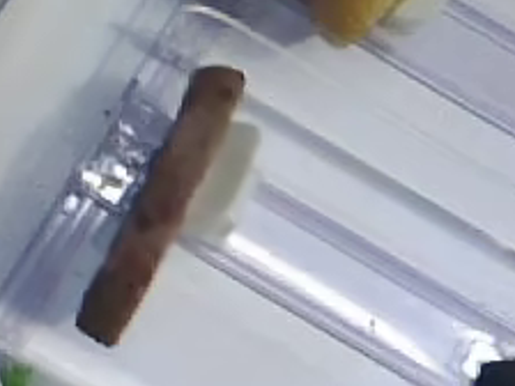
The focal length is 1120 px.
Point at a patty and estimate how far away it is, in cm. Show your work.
Location: (162, 205)
Endpoints: (94, 340), (229, 66)
Apparent size = sqrt((229 - 94)^2 + (340 - 66)^2) = 305 px
Real size ≈ 8.8 cm
Depth = focal length * real size / apparent size = 1120 * 8.8 / 305 = 32.3 cm
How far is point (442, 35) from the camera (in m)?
0.412
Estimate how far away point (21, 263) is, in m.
0.384
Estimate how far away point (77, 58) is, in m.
0.397
